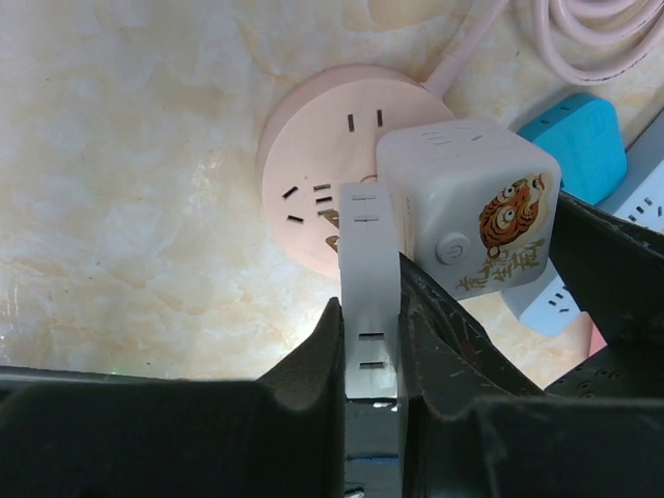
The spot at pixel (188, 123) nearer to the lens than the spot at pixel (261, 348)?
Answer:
yes
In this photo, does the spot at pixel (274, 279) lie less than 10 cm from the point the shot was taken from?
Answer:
no
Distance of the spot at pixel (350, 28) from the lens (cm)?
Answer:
about 19.7 cm
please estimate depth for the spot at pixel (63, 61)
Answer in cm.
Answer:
about 18.6 cm
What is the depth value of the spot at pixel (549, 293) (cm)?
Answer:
about 27.1 cm
